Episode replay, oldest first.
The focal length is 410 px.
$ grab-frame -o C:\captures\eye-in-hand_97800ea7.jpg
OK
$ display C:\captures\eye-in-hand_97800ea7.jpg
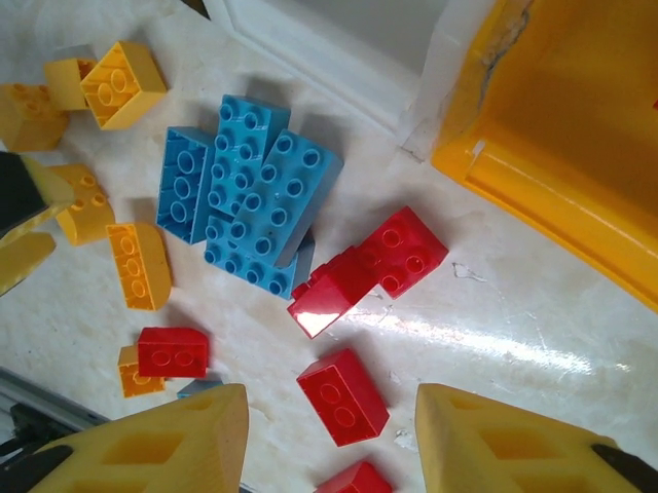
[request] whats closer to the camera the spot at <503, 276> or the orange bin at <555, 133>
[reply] The orange bin at <555, 133>
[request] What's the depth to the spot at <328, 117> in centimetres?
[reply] 20.9 cm
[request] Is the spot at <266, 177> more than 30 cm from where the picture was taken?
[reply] Nope
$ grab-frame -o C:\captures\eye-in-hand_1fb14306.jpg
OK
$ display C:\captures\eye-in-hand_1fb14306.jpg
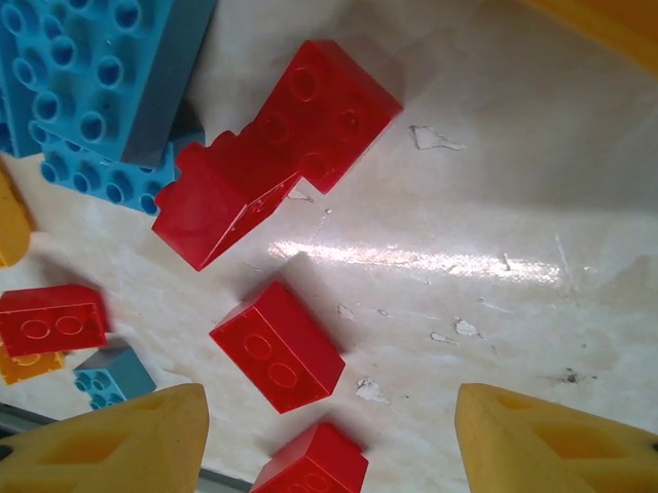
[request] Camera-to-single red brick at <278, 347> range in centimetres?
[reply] 16.0 cm
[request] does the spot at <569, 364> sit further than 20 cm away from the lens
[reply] Nope
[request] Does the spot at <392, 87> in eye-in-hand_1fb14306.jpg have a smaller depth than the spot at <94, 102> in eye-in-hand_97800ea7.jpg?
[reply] Yep
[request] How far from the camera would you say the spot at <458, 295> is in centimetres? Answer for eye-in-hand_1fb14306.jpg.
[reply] 14.7 cm
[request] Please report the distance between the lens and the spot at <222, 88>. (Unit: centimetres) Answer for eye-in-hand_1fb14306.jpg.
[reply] 14.2 cm
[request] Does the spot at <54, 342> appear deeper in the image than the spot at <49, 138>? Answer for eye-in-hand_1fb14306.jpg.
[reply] Yep
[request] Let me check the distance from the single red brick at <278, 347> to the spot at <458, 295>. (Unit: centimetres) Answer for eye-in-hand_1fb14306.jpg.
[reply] 7.2 cm
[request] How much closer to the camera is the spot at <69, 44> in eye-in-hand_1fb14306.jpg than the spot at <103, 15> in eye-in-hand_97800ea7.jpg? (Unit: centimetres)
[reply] 14.4 cm
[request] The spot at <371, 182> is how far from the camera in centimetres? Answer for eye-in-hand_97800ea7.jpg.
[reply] 20.8 cm
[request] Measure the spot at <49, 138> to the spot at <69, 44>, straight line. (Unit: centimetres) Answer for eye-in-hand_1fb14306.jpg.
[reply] 4.9 cm
